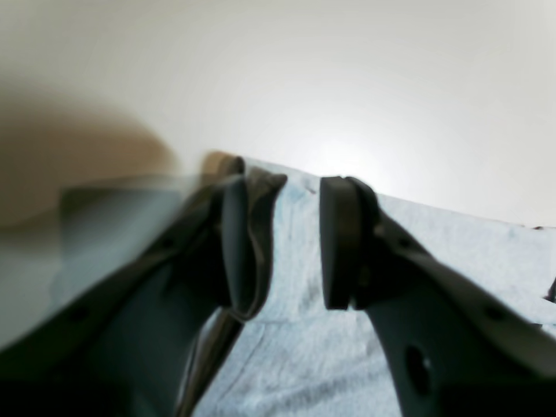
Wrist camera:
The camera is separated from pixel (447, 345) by 6.2 cm.
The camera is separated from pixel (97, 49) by 11.5 cm.
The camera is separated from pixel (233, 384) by 16.9 cm.
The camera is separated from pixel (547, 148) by 28.2 cm.
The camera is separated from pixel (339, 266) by 8.6 cm.
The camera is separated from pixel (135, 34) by 11.9 cm.
